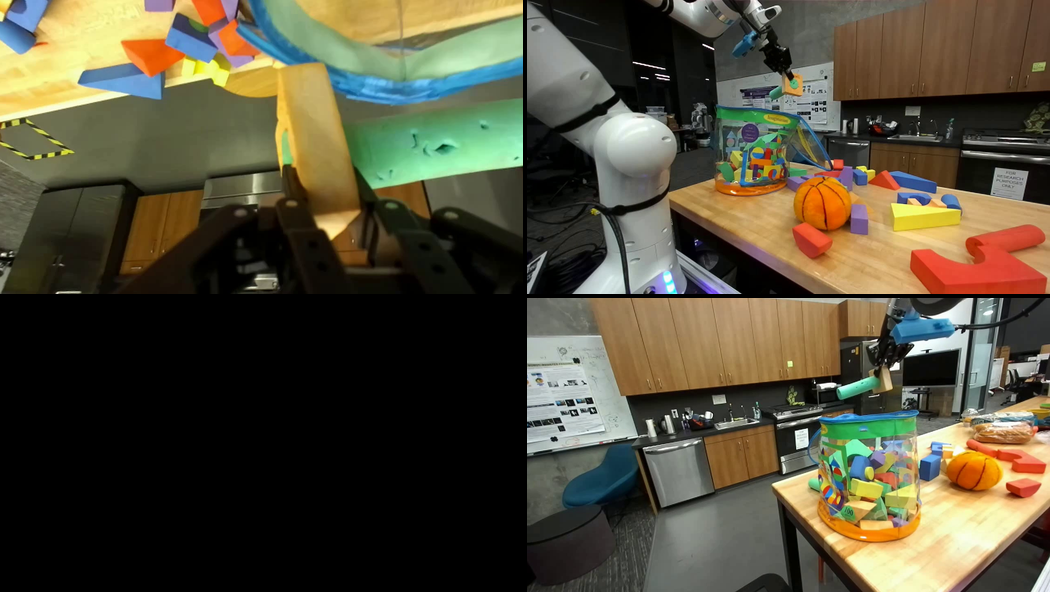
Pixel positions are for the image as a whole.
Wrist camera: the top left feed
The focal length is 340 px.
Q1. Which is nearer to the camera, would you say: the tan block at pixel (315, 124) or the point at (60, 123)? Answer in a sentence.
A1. Comparing how far the tan block at pixel (315, 124) and the point at (60, 123) are from the camera, the nearer is the tan block at pixel (315, 124).

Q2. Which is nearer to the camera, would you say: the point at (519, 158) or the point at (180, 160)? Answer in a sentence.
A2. Comparing how far the point at (519, 158) and the point at (180, 160) are from the camera, the nearer is the point at (519, 158).

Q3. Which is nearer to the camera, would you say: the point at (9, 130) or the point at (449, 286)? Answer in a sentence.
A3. Comparing how far the point at (9, 130) and the point at (449, 286) are from the camera, the nearer is the point at (449, 286).

